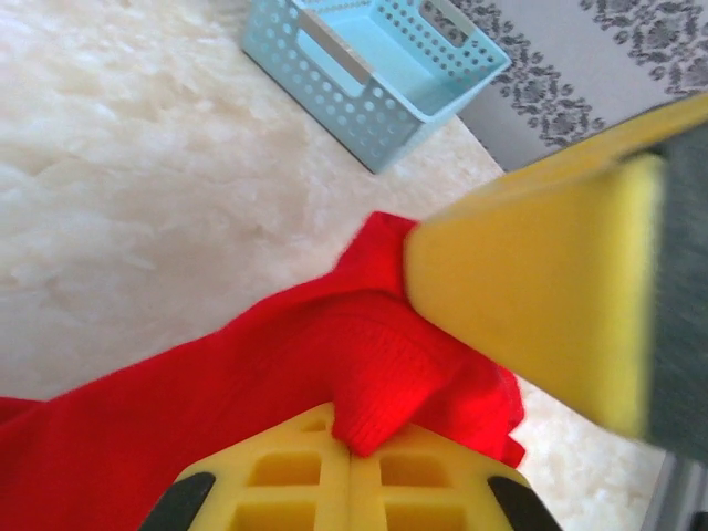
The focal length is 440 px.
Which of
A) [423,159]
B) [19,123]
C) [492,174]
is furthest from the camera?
[492,174]

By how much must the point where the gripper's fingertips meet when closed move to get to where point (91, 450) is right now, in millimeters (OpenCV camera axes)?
(-94, 32, 63)

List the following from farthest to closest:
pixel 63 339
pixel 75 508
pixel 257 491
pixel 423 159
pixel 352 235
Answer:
pixel 423 159 → pixel 352 235 → pixel 63 339 → pixel 75 508 → pixel 257 491

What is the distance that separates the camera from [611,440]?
0.39m

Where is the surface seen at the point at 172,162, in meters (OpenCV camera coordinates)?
(-0.128, -0.079, 0.319)

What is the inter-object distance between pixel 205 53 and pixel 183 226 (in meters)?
0.20

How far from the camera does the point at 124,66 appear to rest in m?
0.34

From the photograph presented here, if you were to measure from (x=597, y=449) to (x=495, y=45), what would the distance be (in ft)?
1.57

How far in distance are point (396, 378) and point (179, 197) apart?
0.899 feet

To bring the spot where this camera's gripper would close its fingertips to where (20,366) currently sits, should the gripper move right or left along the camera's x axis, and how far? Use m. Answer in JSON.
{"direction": "left", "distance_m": 0.160}

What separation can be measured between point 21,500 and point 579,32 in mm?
658

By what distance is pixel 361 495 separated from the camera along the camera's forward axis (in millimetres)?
60

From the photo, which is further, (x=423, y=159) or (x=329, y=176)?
(x=423, y=159)

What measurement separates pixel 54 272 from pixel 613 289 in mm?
271

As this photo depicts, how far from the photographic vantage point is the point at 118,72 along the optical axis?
0.34m

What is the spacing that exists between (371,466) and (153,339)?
21.2cm

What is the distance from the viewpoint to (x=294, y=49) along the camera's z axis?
392 mm

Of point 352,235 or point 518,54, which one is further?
point 518,54

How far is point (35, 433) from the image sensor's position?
0.16 meters

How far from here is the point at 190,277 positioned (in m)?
0.28

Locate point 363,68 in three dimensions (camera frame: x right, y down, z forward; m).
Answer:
(0.014, -0.167, 0.360)

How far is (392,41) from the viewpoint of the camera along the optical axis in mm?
600

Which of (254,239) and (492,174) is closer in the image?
(254,239)

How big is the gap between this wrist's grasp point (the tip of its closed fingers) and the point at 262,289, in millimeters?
214

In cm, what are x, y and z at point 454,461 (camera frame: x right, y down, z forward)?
(1.7, 3.0, 6.8)

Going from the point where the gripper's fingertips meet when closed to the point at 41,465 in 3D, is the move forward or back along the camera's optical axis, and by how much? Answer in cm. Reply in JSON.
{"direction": "forward", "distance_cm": 6.1}

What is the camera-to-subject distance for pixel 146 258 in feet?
0.89
